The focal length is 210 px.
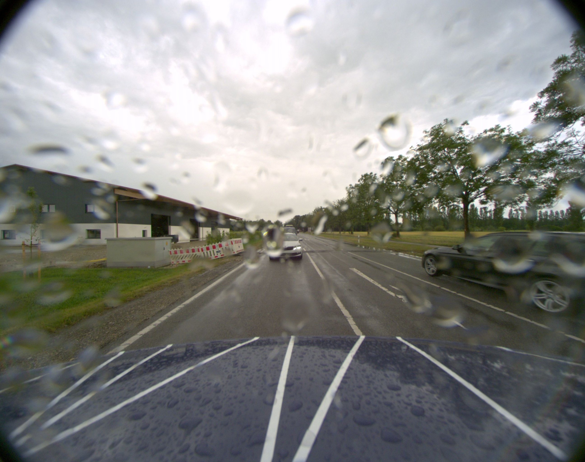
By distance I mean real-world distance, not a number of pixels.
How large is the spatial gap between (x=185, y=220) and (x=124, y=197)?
1768 cm

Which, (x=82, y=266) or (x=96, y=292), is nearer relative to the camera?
(x=96, y=292)

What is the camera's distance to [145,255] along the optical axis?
1356 cm

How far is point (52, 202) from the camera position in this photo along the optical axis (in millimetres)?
27381

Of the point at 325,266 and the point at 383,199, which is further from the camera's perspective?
the point at 383,199

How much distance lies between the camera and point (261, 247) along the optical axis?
2018 cm

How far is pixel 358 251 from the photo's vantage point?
1530 cm

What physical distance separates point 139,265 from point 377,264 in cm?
1469

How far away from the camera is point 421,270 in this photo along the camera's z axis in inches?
331

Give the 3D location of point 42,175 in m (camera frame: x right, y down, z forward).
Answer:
(-33.40, -7.62, 27.29)

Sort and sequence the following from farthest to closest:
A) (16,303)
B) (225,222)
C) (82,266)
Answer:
(225,222)
(82,266)
(16,303)

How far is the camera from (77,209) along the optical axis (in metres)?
27.5

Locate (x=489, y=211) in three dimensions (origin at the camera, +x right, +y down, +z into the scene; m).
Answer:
(17.86, -1.98, 18.75)

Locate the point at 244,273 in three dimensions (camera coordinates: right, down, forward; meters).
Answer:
(-2.00, 1.61, 8.29)

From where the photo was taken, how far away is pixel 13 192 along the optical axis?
2723 centimetres

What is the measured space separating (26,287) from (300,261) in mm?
10961

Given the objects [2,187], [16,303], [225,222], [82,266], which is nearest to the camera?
[16,303]

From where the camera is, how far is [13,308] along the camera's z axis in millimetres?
6112

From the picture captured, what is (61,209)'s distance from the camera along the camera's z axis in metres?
27.5

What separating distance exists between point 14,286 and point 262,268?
31.8ft

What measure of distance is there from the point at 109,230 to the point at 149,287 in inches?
1127

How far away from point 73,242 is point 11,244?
26.2 ft

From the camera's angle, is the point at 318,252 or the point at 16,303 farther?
the point at 318,252
